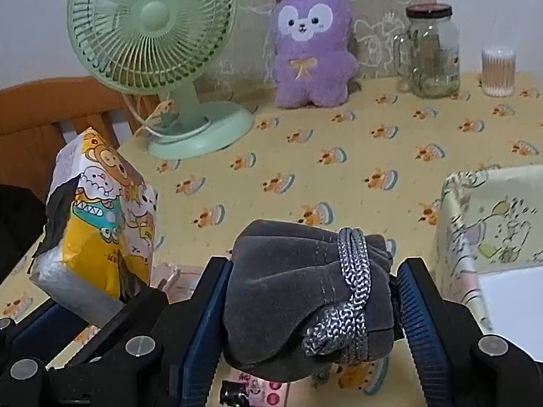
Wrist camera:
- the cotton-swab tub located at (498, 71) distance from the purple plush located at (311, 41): 29 centimetres.
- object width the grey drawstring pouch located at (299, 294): 5 centimetres.
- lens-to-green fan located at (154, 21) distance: 42 centimetres.
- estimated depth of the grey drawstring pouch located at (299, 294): 10 centimetres.
